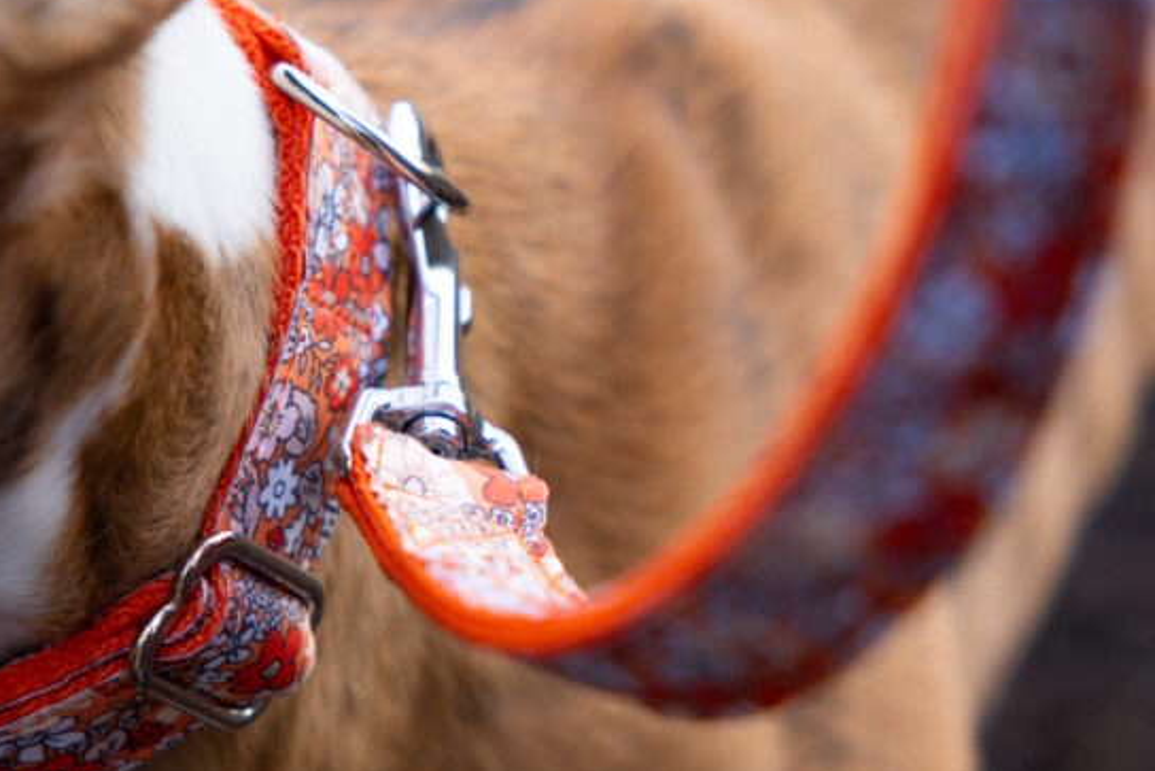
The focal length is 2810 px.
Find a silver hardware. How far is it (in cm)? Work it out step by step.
Location: (432, 328)
Endpoints: (406, 103), (444, 455)
Span in pixels = sqrt((444 - 406)**2 + (455 - 103)**2) = 354 px
True span ~ 5.6 cm
Depth = focal length * true span / span in pixels = 2810 * 5.6 / 354 = 44.5 cm
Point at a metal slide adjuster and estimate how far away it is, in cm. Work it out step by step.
Location: (179, 600)
Endpoints: (164, 699), (270, 551)
Span in pixels = sqrt((270 - 164)**2 + (699 - 551)**2) = 182 px
True span ~ 2.7 cm
Depth = focal length * true span / span in pixels = 2810 * 2.7 / 182 = 41.7 cm
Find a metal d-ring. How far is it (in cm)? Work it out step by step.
Location: (368, 136)
Endpoints: (274, 69), (468, 209)
Span in pixels = sqrt((468 - 274)**2 + (209 - 69)**2) = 239 px
True span ~ 3.7 cm
Depth = focal length * true span / span in pixels = 2810 * 3.7 / 239 = 43.5 cm
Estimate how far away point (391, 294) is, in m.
0.450
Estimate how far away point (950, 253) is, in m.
0.317
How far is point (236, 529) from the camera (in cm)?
42.2
